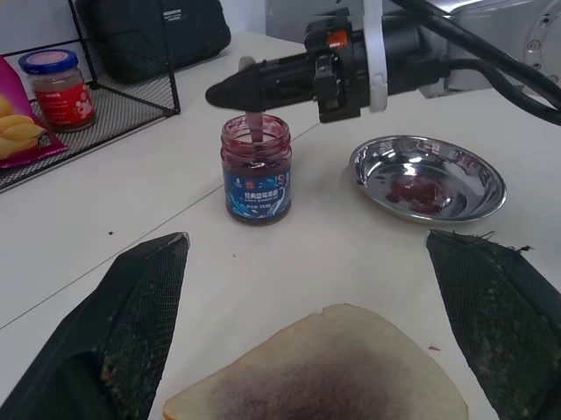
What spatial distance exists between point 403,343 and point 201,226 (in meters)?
0.18

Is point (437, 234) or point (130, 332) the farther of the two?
point (437, 234)

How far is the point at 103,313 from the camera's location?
2.44 inches

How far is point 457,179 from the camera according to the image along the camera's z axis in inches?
13.28

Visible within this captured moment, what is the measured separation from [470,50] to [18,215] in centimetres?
36.0

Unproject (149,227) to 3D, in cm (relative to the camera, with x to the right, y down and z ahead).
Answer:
(-11.0, 1.2, 29.3)

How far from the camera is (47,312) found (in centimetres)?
22.9

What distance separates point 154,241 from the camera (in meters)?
0.09

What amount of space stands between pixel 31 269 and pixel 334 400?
233 millimetres

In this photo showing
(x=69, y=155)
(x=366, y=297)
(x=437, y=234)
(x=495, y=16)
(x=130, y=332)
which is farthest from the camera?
(x=69, y=155)

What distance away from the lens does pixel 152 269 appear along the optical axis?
0.08 metres

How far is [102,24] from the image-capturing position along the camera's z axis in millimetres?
473

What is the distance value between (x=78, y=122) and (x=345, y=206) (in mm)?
334

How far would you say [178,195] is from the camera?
1.072ft

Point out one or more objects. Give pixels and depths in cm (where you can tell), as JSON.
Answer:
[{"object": "steel dish", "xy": [429, 178], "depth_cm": 34.5}, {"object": "small clear jar", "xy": [255, 183]}]

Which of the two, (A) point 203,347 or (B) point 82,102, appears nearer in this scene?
(A) point 203,347

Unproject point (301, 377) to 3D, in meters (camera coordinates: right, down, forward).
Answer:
(0.011, 0.087, 0.185)

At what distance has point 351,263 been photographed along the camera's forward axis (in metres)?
0.27
